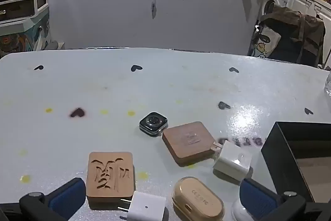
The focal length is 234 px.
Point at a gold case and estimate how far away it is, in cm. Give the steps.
Location: (199, 202)
Opposite edges: (186, 219), (212, 191)
Apparent size = √((212 − 186)² + (219 − 191)²) = 38 px
Physical size ≈ 4.8 cm
Depth = focal length × physical size / apparent size = 234 × 4.8 / 38 = 29.6 cm
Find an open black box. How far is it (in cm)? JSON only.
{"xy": [315, 163], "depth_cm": 37.7}
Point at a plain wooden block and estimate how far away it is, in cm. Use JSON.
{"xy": [188, 141], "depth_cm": 37.3}
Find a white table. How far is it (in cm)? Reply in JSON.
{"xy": [70, 91], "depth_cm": 46.7}
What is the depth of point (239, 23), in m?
1.175
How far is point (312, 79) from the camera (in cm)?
64.0
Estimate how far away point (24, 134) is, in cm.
36.9
